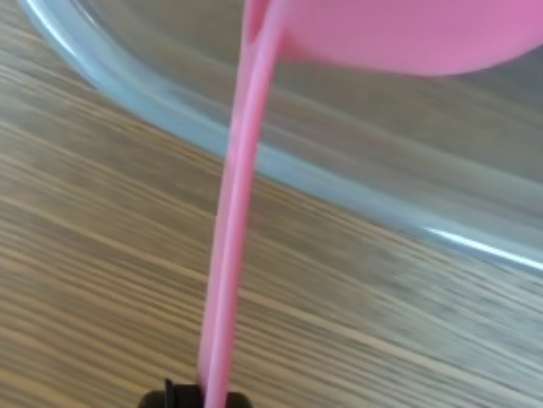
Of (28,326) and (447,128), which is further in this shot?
(28,326)

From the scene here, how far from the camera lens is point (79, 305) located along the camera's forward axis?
0.24 metres

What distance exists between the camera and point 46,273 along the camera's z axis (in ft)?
0.75

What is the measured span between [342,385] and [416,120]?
4.33 inches

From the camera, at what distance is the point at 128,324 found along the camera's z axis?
237 mm

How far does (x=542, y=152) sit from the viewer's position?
0.548ft

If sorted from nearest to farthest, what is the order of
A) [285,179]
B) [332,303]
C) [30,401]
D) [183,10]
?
1. [183,10]
2. [285,179]
3. [332,303]
4. [30,401]

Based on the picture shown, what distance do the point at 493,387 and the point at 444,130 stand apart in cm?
10.0

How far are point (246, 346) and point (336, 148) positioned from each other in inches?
3.58

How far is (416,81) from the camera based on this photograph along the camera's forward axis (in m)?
0.16

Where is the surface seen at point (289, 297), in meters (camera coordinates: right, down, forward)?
(0.005, 0.031, 0.213)

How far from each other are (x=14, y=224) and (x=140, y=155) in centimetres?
6.1

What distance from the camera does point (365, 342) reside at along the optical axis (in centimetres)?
21.9

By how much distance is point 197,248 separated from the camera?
208mm

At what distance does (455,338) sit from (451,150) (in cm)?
7.0

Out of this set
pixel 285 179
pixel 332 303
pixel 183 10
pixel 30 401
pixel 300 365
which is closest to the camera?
pixel 183 10

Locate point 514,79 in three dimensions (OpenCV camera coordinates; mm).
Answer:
(57, -30, 157)

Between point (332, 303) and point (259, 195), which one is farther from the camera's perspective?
point (332, 303)

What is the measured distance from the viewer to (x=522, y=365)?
213mm

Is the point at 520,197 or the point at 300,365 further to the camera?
the point at 300,365

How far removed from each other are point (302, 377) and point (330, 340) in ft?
0.08

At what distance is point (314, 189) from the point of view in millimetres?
186

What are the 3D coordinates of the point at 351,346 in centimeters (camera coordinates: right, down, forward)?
(2.7, 4.8, 22.1)
